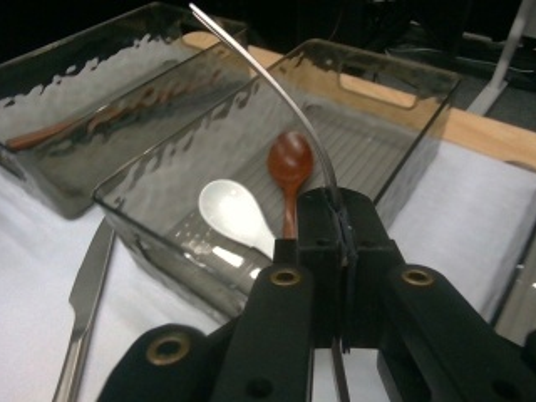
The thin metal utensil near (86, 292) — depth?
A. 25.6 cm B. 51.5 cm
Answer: A. 25.6 cm
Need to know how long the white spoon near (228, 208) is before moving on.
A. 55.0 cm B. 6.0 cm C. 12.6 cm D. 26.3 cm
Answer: B. 6.0 cm
